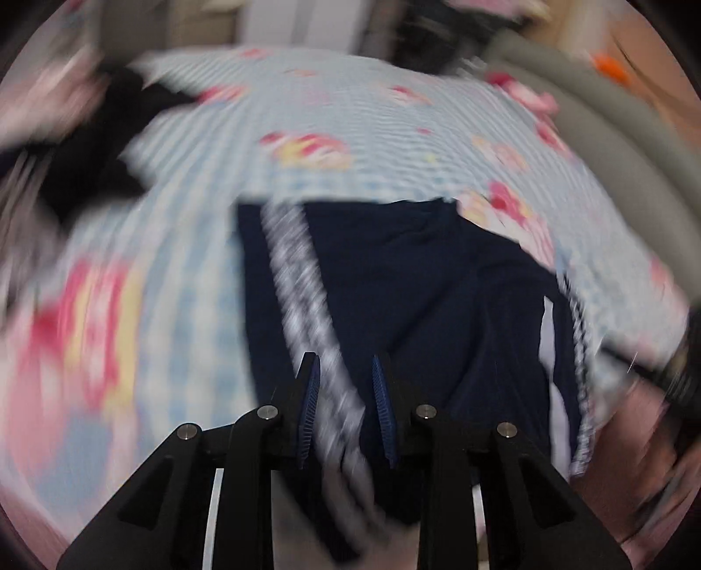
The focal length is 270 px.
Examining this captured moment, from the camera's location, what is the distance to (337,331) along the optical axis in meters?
0.17

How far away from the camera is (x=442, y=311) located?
0.20 meters

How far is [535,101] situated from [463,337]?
1.00m

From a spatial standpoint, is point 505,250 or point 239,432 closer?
point 239,432

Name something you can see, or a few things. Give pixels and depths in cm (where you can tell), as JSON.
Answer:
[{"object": "blue checked floral bedspread", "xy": [307, 101], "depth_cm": 43.9}, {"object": "grey rail", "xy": [614, 145]}]

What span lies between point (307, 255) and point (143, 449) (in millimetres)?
175

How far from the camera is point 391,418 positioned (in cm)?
7.6

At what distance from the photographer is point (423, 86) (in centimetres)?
73.9

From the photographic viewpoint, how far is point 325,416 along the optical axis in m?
0.14

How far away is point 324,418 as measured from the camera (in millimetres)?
136

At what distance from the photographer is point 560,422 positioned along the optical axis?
165 millimetres

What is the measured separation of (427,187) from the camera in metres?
0.32

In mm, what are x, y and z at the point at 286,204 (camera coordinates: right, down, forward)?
(-53, -79, 233)

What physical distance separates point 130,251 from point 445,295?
25.4cm

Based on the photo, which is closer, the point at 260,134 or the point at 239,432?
the point at 239,432

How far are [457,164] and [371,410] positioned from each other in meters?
0.43

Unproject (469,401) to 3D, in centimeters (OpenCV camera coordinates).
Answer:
(8.7, 7.6, 16.3)

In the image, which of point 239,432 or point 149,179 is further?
point 149,179
